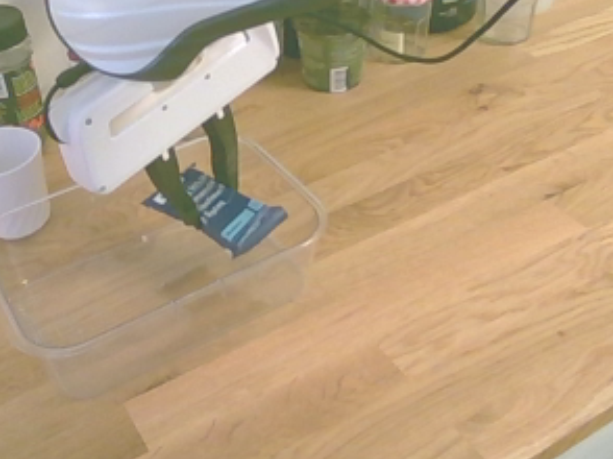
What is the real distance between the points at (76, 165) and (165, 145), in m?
0.07
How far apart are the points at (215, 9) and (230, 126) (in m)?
0.29
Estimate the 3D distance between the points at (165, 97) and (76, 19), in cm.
19.1
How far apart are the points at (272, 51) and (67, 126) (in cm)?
18.7
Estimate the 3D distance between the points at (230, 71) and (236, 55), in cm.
1.4
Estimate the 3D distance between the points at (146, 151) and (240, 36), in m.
0.12
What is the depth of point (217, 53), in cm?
63.0
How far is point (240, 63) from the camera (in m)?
0.65
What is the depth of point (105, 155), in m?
0.59
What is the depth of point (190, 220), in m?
0.69
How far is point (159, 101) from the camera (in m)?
0.61
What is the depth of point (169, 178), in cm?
64.9
